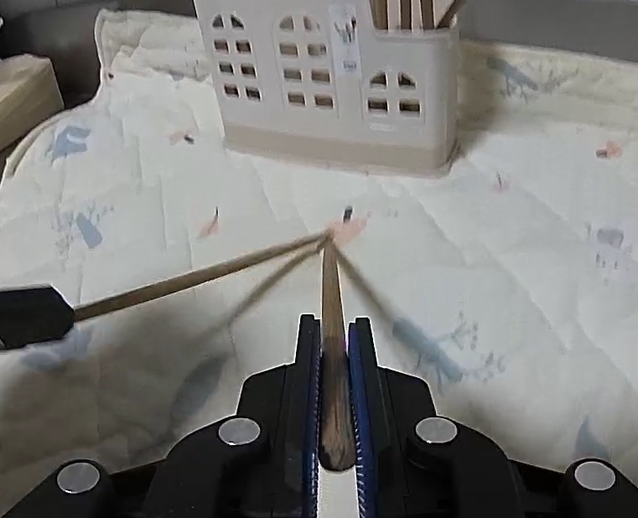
need distance the white utensil holder located at (x=329, y=69) to point (x=388, y=217)
(in cm) Tell me briefly.
About 10.8 centimetres, straight-line.
In this picture, how far from the camera is the white utensil holder located at (x=329, y=69) in cm? Tell me briefly.
Roughly 33.3 centimetres from the viewpoint.
What's the range from the camera to point (x=127, y=435) in cm? Tell me briefly.
It's 22.6 centimetres away.
Looking at this photo, what's the depth of point (x=388, y=217) in cm? Tell me briefly.
Somewhere near 32.9 centimetres.
What is the true 3D distance from point (x=218, y=246) to point (x=101, y=1) in cm? Tell me briefly.
I get 39.2 centimetres.
Who is nearer to the camera, point (x=162, y=110) or point (x=495, y=173)? Tell me briefly.
Point (x=495, y=173) is closer.
What's the depth of point (x=218, y=246) in this frame in cm? Tell me briefly.
It's about 32.6 centimetres away.
What is the direct line distance between point (x=162, y=110) and point (x=495, y=173) in cm? Tell me briefly.
Close to 32.1 centimetres.
